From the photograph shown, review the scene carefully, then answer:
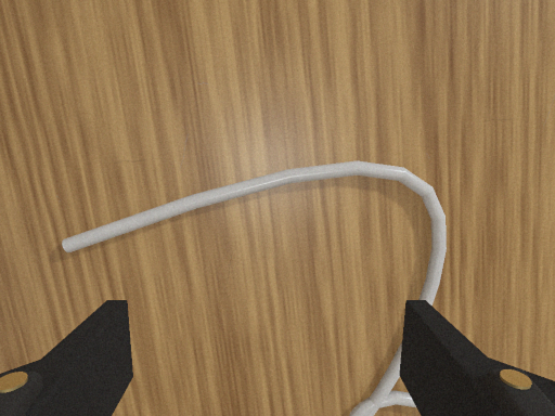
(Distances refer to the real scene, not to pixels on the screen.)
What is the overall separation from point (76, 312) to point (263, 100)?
127mm

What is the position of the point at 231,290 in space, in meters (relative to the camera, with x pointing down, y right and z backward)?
(0.038, -0.021, -0.170)

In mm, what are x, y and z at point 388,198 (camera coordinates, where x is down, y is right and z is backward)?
(-4, 50, -167)

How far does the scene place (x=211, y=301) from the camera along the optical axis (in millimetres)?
171

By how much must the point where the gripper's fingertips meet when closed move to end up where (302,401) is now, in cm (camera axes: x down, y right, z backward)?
(6.1, 1.5, -8.4)

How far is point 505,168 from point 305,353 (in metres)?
0.127

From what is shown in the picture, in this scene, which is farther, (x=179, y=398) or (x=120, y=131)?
(x=179, y=398)

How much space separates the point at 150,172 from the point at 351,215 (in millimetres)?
91

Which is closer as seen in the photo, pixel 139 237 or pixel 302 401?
pixel 139 237

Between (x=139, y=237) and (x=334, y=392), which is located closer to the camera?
(x=139, y=237)

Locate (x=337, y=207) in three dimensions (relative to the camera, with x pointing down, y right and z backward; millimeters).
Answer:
(0, 27, -166)

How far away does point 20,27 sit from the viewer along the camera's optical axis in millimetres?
145

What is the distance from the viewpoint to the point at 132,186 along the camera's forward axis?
0.159 metres

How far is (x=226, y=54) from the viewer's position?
15.1 cm

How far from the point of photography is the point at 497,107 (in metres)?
0.162

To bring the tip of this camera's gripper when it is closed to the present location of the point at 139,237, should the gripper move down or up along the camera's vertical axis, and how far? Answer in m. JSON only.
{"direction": "up", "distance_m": 0.022}

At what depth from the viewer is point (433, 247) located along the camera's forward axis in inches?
6.63

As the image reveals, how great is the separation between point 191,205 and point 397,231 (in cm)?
9.4

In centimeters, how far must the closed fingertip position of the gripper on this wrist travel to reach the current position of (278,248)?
7.1

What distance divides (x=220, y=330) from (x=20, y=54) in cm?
14.4

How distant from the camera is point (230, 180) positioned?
0.161 m

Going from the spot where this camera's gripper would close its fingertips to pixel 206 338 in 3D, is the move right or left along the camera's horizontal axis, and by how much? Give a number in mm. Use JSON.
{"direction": "left", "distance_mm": 31}

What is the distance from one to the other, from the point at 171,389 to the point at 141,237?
0.251 feet

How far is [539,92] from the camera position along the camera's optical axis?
162mm

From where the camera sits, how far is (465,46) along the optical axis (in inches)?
6.16
